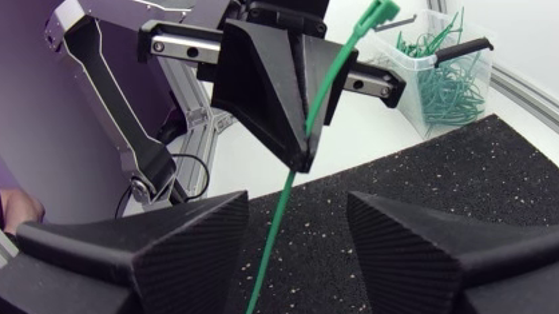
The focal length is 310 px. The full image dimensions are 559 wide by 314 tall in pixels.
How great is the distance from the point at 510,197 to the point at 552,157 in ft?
0.444

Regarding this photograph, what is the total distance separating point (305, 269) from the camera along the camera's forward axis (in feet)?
1.267

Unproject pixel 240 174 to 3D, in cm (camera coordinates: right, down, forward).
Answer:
(-8.2, 3.7, 63.0)

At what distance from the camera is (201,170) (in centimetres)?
63.5

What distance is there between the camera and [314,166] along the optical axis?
0.568 m

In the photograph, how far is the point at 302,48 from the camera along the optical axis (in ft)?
0.463

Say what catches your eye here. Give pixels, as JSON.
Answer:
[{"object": "tie", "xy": [336, 70]}, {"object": "transparent bin", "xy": [441, 80]}]

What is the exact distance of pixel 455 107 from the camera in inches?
18.50

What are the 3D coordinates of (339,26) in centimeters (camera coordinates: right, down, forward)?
(15.6, -34.5, 74.0)

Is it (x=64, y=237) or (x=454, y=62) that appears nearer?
(x=64, y=237)

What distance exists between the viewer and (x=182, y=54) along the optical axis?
155 mm

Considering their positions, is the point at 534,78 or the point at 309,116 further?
the point at 534,78

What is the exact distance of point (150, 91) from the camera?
2.275 metres

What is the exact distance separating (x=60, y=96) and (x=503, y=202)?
1824mm

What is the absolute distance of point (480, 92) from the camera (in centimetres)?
45.0

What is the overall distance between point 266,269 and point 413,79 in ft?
1.187

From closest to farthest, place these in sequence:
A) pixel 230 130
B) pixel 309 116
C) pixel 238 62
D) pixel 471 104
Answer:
pixel 309 116
pixel 238 62
pixel 471 104
pixel 230 130

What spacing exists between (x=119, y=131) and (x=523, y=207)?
1.903ft
